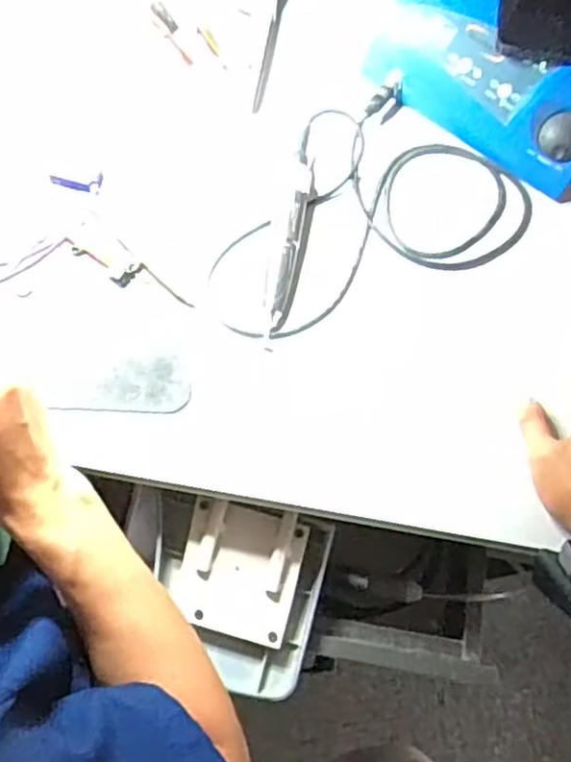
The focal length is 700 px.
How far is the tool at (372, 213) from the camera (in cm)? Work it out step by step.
Edge pixels: (217, 316), (531, 198)
True size across the view ≈ 30.2 cm
Size in the image = √((531 − 217)² + (316 − 198)²) = 335 px
Distance from the camera = focal length × true size / size in the image = 700 × 30.2 / 335 = 63.1 cm
